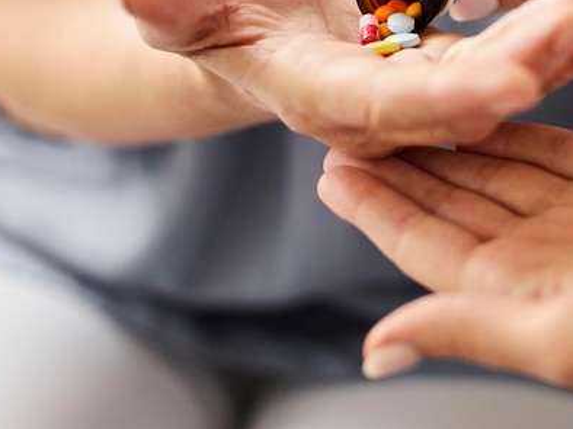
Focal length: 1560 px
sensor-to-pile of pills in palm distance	51.8 centimetres.
